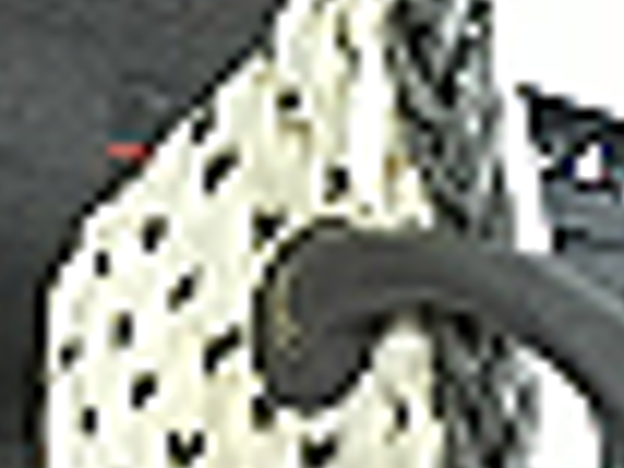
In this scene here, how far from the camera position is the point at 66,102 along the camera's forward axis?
3.041 feet

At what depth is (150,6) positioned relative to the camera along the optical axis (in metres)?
0.985

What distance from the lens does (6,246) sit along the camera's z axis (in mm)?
877

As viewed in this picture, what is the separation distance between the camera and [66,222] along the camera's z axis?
904mm
